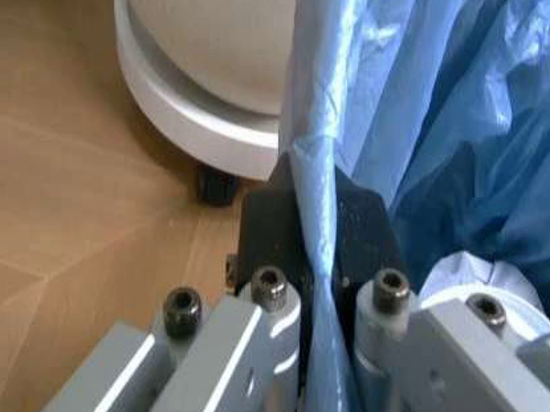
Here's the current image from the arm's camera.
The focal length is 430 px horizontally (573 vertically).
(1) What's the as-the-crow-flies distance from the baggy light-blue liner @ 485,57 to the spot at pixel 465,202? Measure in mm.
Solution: about 75 millimeters
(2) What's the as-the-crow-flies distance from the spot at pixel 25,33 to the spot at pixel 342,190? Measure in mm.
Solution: about 639 millimeters
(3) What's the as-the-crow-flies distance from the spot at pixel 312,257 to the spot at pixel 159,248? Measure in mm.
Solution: about 422 millimeters
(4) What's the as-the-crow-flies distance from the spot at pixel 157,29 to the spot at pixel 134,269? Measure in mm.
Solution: about 200 millimeters
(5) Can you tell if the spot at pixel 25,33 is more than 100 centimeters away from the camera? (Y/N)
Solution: N
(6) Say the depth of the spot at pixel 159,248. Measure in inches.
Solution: about 19.6 inches
